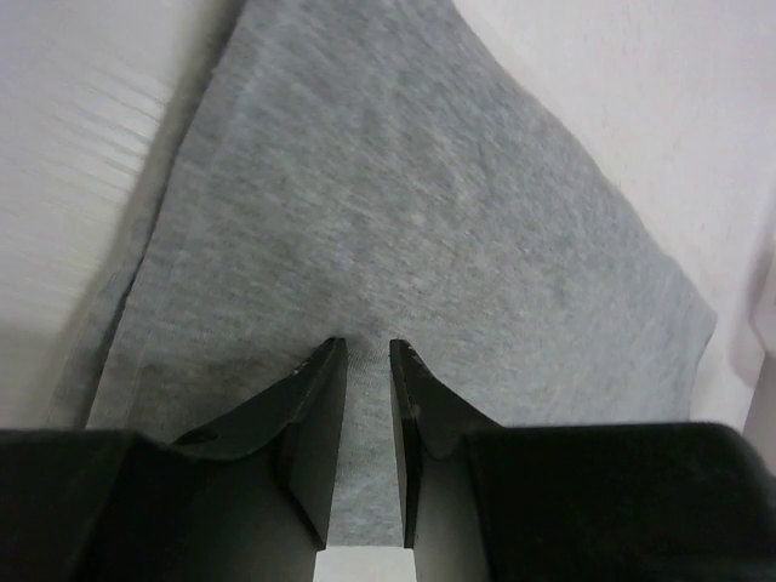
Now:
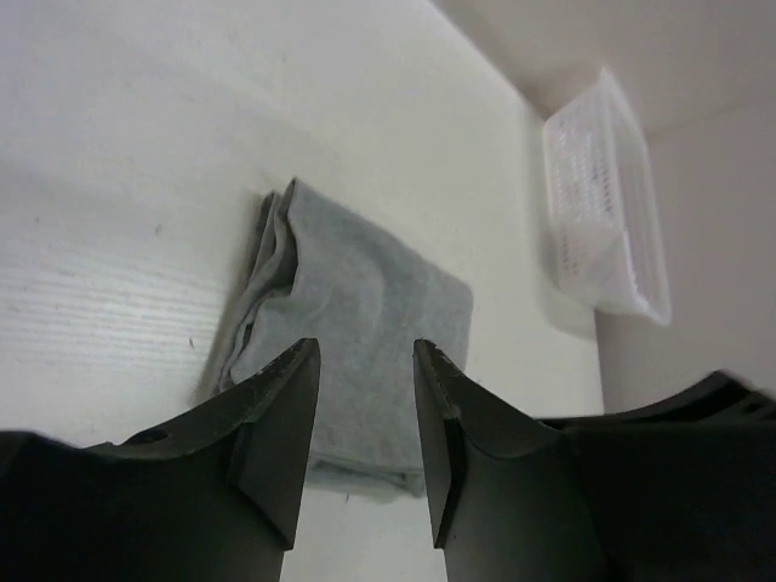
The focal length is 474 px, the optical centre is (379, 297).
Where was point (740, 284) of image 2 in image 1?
out of view
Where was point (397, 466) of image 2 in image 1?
hidden
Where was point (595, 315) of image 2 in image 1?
[764, 361]
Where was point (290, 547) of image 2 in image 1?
on the gripper
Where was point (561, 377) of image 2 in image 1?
hidden
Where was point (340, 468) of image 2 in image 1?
hidden
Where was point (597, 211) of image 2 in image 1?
out of view
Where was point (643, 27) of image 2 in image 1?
out of view
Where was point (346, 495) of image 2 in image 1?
hidden
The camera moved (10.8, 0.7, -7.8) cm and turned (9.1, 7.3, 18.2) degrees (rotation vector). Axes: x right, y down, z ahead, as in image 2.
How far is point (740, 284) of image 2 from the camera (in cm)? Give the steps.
Match in image 1: out of view, so can't triangulate
Depth: about 70.3 cm
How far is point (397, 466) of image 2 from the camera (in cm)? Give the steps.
Match in image 1: hidden, so can't triangulate
Depth: about 32.3 cm
